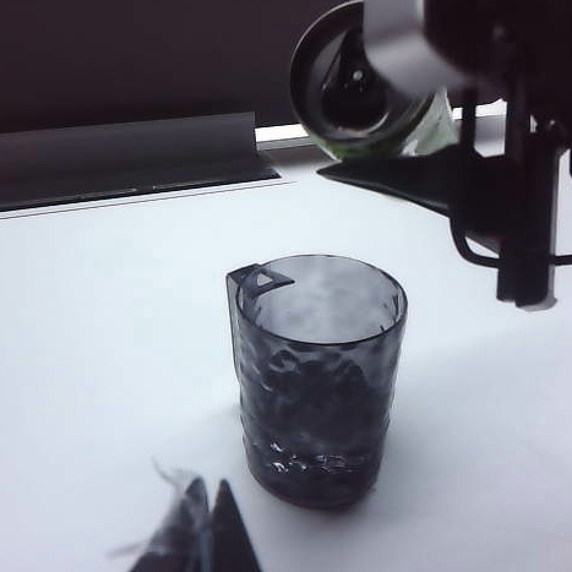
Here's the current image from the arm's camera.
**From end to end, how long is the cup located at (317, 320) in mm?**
121 mm

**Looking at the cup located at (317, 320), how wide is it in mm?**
69 mm

